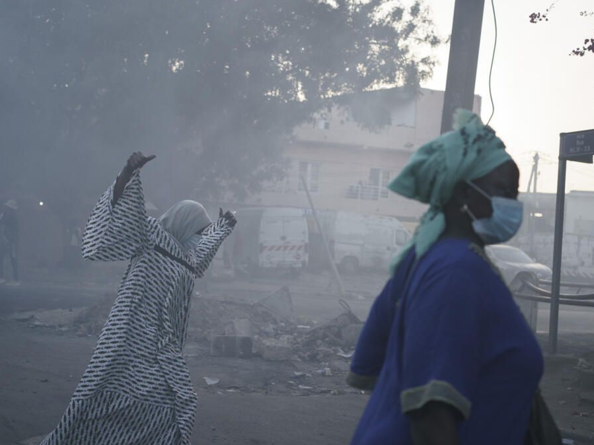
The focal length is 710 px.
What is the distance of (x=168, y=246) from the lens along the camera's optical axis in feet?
12.3

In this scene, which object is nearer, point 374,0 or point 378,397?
point 378,397

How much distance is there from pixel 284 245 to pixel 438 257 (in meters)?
23.1

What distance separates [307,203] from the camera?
122 ft

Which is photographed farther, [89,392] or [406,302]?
[89,392]

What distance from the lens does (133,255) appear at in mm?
3629

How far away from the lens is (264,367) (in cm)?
901

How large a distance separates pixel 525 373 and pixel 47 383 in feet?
20.9

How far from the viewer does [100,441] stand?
3351 millimetres

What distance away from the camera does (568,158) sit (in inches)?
330

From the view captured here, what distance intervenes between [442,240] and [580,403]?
6390 mm

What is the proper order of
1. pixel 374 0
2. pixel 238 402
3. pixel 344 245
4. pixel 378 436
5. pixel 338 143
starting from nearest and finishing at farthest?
1. pixel 378 436
2. pixel 238 402
3. pixel 374 0
4. pixel 344 245
5. pixel 338 143

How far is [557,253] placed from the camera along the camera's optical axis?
345 inches

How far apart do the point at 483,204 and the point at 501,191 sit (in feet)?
0.18

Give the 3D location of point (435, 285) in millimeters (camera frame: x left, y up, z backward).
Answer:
(-317, -145, -1649)

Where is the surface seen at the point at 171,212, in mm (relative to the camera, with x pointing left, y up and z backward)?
(721, 59, -4030)

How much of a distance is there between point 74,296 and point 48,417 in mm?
10666

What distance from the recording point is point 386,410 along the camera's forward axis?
1.74 meters

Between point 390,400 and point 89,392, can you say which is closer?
point 390,400

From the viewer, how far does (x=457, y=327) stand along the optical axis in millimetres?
1594

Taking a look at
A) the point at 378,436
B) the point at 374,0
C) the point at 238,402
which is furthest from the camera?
the point at 374,0

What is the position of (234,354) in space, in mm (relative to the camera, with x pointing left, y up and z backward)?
(859, -1800, -9639)

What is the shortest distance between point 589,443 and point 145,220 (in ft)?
14.7
